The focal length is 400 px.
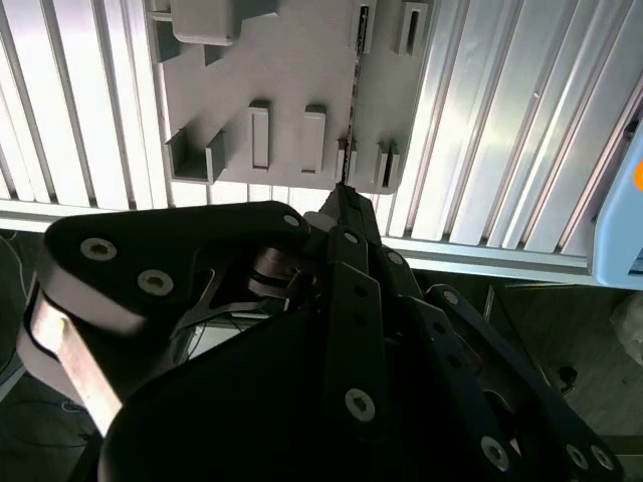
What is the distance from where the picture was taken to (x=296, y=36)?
305 mm

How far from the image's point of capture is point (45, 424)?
6.180 ft

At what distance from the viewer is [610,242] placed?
35.9 cm

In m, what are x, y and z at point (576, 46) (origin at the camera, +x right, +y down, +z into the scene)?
(0.199, -0.149, 0.306)

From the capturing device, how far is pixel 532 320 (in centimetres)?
139.0

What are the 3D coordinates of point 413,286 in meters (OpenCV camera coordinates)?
(0.028, 0.015, 0.121)

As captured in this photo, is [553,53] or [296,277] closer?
[296,277]

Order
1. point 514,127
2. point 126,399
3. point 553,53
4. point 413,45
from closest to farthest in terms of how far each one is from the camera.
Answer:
point 126,399, point 413,45, point 553,53, point 514,127

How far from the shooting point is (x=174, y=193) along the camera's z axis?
39.0 centimetres

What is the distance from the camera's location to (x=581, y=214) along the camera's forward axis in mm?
382

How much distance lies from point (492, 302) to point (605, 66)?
3.807ft

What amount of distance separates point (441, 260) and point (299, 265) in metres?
0.33

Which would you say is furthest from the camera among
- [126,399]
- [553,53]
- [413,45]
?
[553,53]

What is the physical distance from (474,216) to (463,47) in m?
0.16

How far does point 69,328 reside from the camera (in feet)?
0.24

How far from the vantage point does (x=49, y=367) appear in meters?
0.08

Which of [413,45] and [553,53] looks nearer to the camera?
[413,45]

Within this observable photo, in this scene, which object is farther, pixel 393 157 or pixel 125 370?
pixel 393 157

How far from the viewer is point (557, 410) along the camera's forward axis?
0.304 feet

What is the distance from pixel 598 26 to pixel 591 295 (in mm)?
1302

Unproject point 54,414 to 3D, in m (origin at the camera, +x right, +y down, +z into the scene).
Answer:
(-1.243, 0.826, 1.841)

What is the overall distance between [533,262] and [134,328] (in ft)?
1.44

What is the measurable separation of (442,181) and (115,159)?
1.009ft
